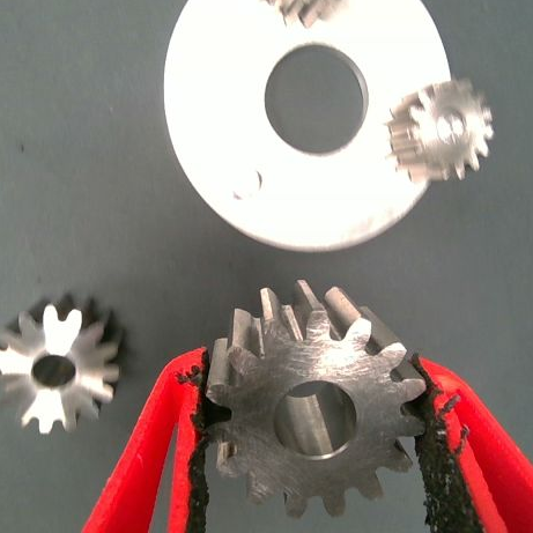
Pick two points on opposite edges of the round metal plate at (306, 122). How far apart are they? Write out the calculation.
Physical size: about 10.2 cm
Endpoints: (306, 29), (306, 251)
Size in the image = 251 - 29 = 222 px
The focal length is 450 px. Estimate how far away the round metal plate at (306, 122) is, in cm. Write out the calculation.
Distance from the camera = focal length * physical size / size in the image = 450 * 10.2 / 222 = 20.7 cm
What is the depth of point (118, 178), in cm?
20.2
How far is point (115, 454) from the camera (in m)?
0.220
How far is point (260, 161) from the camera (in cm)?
20.8
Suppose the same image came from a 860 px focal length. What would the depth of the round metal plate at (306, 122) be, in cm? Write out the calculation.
Distance from the camera = focal length * physical size / size in the image = 860 * 10.2 / 222 = 39.5 cm
